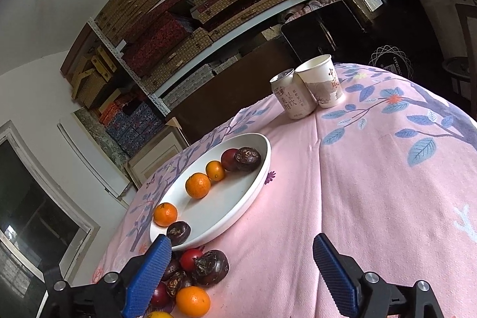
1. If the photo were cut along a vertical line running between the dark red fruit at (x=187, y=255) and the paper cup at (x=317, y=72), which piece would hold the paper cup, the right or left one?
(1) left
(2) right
(2) right
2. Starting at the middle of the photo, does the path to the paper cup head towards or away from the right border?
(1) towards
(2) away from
(1) towards
